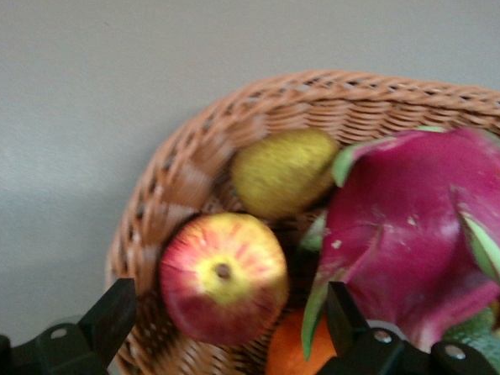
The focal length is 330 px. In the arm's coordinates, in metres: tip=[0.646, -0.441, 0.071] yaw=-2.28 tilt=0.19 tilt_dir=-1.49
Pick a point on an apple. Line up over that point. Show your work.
Apple: at (223, 277)
Going straight down, the gripper lands at: (231, 300)
Gap right in the picture ≈ -0.003 m
Gap up in the picture ≈ 0.012 m
Picture right, in the arm's axes = (cos(yaw), sin(yaw)) = (cos(-2.28), sin(-2.28)) = (-0.651, -0.759)
Picture up, in the arm's axes = (-sin(yaw), cos(yaw)) = (0.759, -0.651)
Move = gap right · picture right + gap up · picture up = -0.003 · (-0.651, -0.759) + 0.012 · (0.759, -0.651) = (0.011, -0.006) m
Target = tip + move = (0.646, -0.441) + (0.011, -0.006) = (0.657, -0.447) m
Length of the move = √(0.011² + (-0.006)²) = 0.013 m
Lined up before the move (within 0.02 m)? 0.013 < 0.02, so yes
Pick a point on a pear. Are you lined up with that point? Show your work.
Pear: at (283, 172)
Going straight down, the gripper lands at: (231, 300)
Gap right in the picture ≈ 0.030 m
Gap up in the picture ≈ 0.064 m
Picture right, in the arm's axes = (cos(yaw), sin(yaw)) = (cos(-2.28), sin(-2.28)) = (-0.651, -0.759)
Picture up, in the arm's axes = (-sin(yaw), cos(yaw)) = (0.759, -0.651)
Move = gap right · picture right + gap up · picture up = 0.030 · (-0.651, -0.759) + 0.064 · (0.759, -0.651) = (0.029, -0.064) m
Target = tip + move = (0.646, -0.441) + (0.029, -0.064) = (0.675, -0.505) m
Length of the move = √(0.029² + (-0.064)²) = 0.070 m
Lined up (within 0.02 m)? 0.070 ≥ 0.02, so no
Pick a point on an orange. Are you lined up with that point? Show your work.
Orange: at (296, 354)
Going straight down, the gripper lands at: (231, 300)
Gap right in the picture ≈ 0.036 m
Gap up in the picture ≈ -0.036 m
Picture right, in the arm's axes = (cos(yaw), sin(yaw)) = (cos(-2.28), sin(-2.28)) = (-0.651, -0.759)
Picture up, in the arm's axes = (-sin(yaw), cos(yaw)) = (0.759, -0.651)
Move = gap right · picture right + gap up · picture up = 0.036 · (-0.651, -0.759) + (-0.036) · (0.759, -0.651) = (-0.051, -0.004) m
Target = tip + move = (0.646, -0.441) + (-0.051, -0.004) = (0.595, -0.445) m
Length of the move = √((-0.051)² + (-0.004)²) = 0.051 m
Lined up (within 0.02 m)? 0.051 ≥ 0.02, so no
